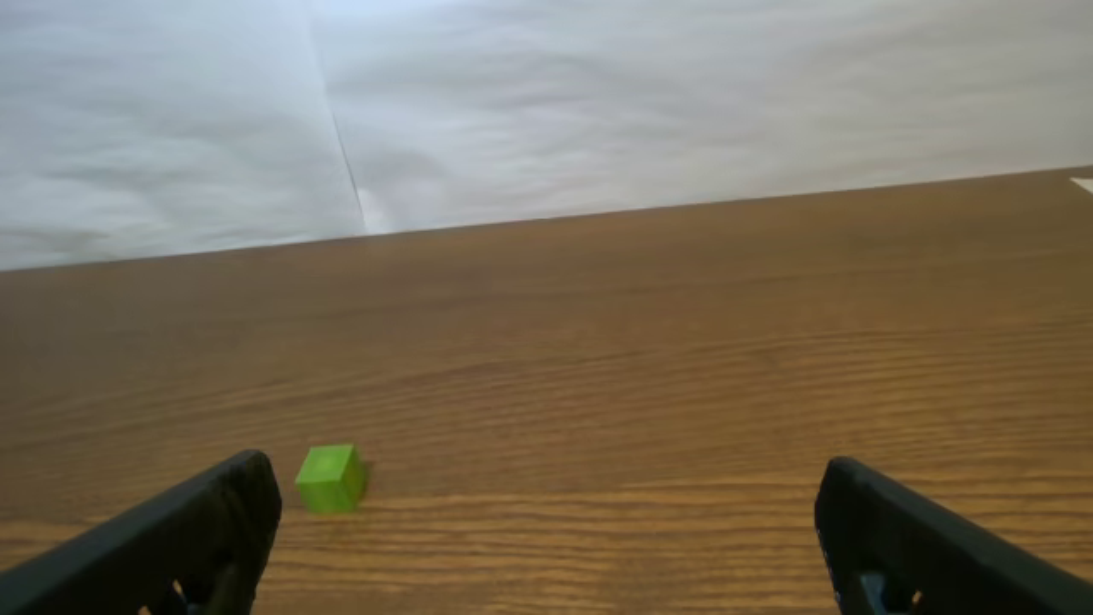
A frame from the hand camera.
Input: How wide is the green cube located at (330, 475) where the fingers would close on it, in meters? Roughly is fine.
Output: 0.04
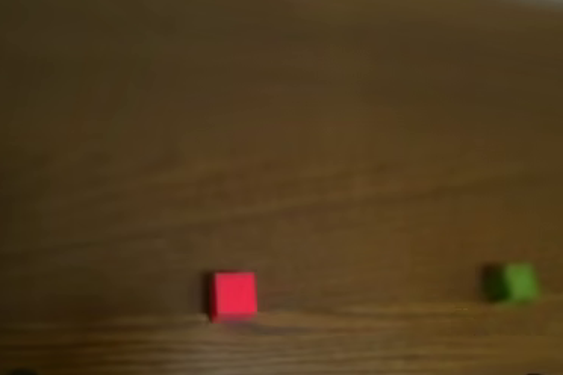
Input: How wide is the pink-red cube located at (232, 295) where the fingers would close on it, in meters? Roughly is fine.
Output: 0.03
